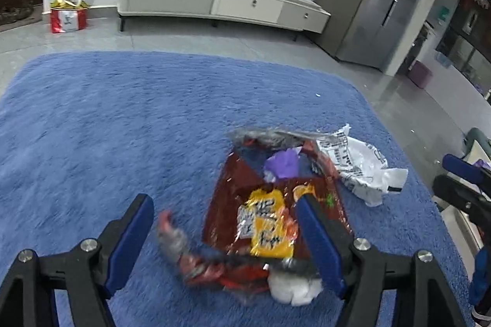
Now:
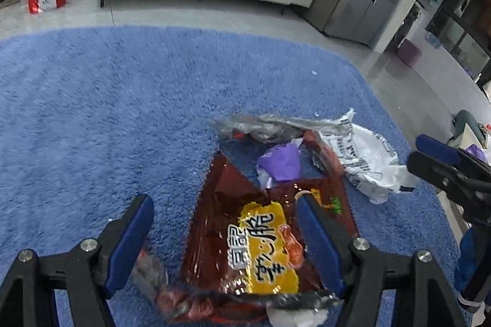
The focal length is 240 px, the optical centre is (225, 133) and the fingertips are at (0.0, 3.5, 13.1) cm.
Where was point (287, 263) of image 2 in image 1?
[284, 237]
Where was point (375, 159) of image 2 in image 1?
[369, 167]
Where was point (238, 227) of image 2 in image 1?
[246, 209]
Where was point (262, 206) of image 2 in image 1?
[266, 193]
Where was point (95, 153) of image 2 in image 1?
[132, 154]
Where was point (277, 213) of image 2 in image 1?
[278, 199]
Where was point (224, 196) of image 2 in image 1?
[236, 185]
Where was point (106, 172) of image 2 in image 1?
[141, 168]
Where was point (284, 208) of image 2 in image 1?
[284, 196]
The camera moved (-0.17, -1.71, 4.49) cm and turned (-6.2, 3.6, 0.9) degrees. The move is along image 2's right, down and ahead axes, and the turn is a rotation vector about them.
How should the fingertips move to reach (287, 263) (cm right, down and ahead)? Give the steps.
Match in image 1: (284, 237)
Lens distortion: too large to triangulate
Depth by eye ≈ 11.2 cm
Right of the camera ≈ 3.3 cm
Down from the camera ≈ 7.0 cm
Offset = (right, down, depth) - fingertips = (3.3, 7.0, 11.2) - (0.0, 3.5, 13.1) = (3.3, 3.5, -1.9) cm
Would closing now pinch that exact spot? no
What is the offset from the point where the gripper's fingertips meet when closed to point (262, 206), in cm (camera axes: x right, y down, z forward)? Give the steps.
Match in image 1: (266, 193)
Lens distortion: small
Without the rotation = (266, 193) rotated by (6.2, -3.6, -0.9) degrees = (251, 165)
Disparity in y = 165 - 206 = -41 px
Pixels from centre = 165 - 133 = 32 px
Depth = (focal length × move down - pixels from centre × move ahead) / disparity = (240 × (-1.71) - 32 × 4.49) / (-41) = (-410.4 - 143.68) / (-41) = -554.08 / (-41) = 13.5 cm
Right of the camera ≈ 2.2 cm
Down from the camera ≈ 4.3 cm
Offset = (right, down, depth) - fingertips = (2.2, 4.3, 13.5) - (0.0, 3.5, 13.1) = (2.2, 0.8, 0.4) cm
Would closing now pinch that exact spot? maybe
